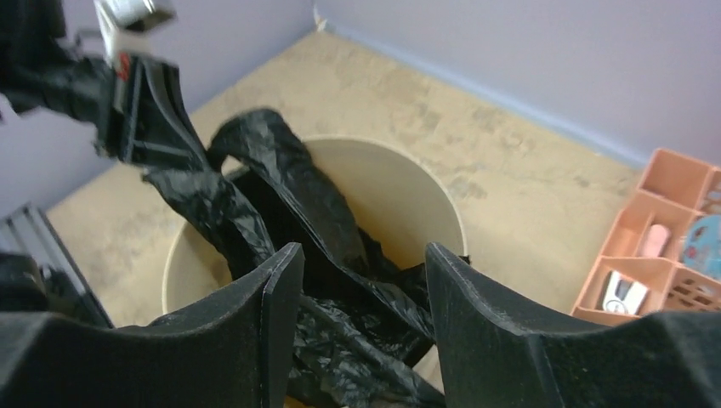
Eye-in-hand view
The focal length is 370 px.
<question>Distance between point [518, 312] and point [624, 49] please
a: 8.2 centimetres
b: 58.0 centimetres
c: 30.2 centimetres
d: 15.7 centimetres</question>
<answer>b</answer>
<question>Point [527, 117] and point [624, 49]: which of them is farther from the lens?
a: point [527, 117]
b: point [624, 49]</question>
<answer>a</answer>
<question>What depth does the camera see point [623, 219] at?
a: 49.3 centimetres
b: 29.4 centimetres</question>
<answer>a</answer>
